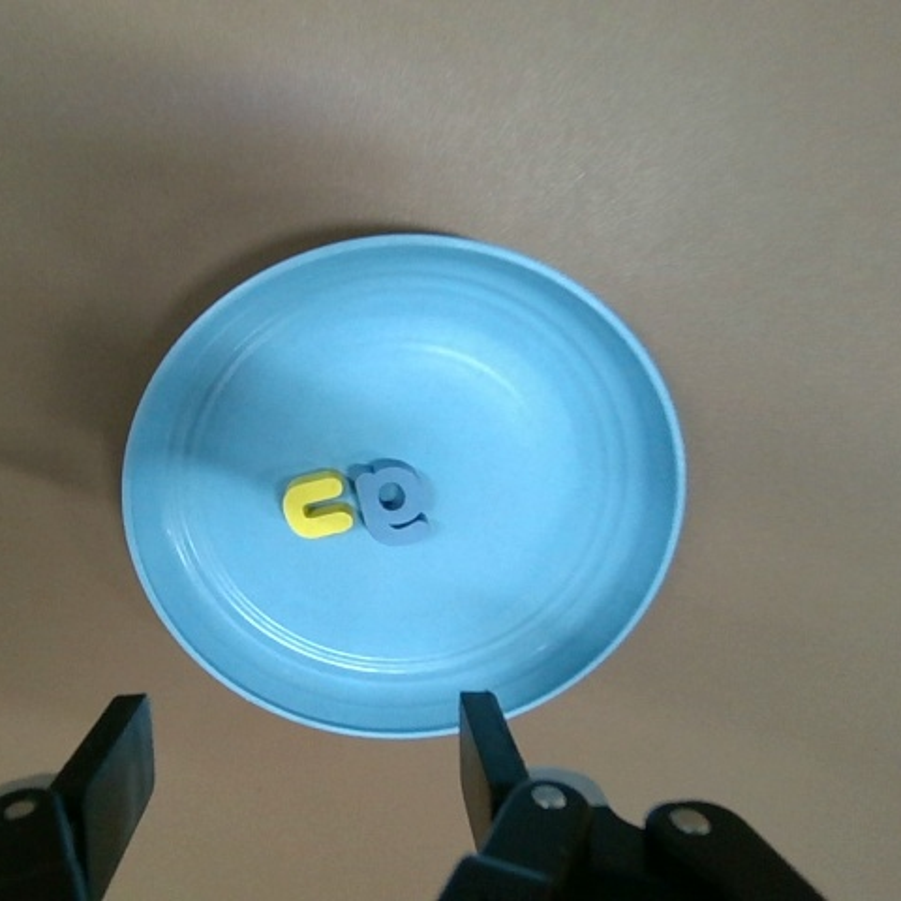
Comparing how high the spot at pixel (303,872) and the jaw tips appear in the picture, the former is lower.
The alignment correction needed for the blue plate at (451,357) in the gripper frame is 4.6cm right and 8.2cm up.
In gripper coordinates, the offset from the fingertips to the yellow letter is 0.0cm right, 3.5cm up and 10.9cm forward.
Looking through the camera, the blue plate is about 25.4cm away.
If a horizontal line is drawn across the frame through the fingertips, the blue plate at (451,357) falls above it.
